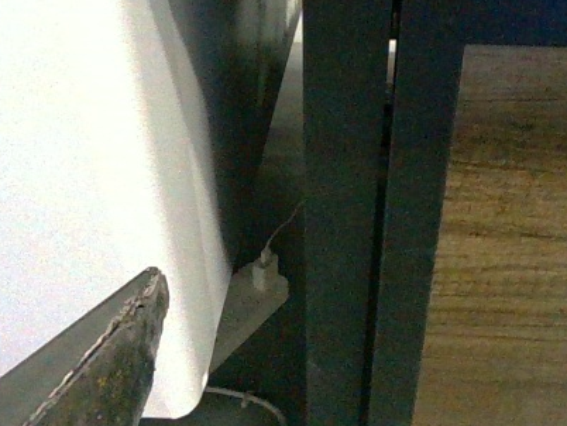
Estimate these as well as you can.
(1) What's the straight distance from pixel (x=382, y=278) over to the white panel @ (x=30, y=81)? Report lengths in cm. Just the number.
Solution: 20.4
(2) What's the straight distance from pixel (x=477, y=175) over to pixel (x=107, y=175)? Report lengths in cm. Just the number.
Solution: 17.9
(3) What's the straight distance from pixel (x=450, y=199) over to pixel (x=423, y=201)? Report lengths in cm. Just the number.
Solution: 1.6
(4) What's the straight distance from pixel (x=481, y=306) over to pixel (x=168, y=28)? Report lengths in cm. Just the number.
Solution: 23.8
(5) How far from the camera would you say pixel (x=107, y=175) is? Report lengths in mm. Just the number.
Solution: 257
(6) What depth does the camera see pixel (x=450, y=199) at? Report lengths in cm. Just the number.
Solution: 29.1
